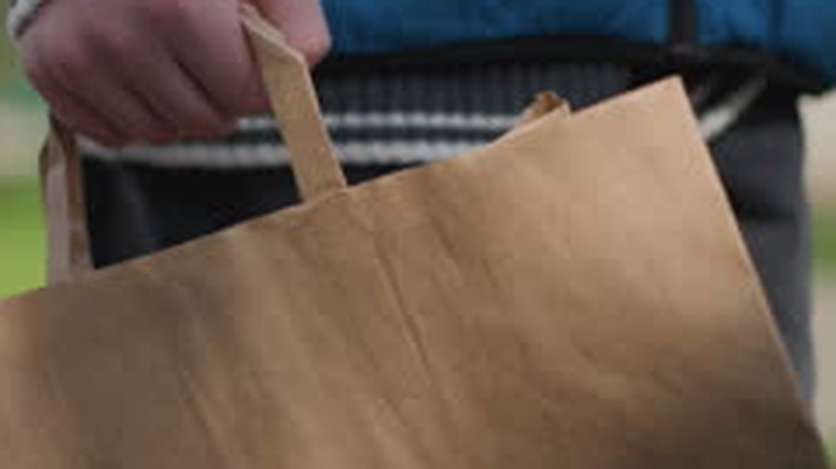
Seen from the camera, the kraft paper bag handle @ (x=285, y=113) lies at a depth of 1.13 m.
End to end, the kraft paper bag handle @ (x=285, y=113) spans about 0.11 m.
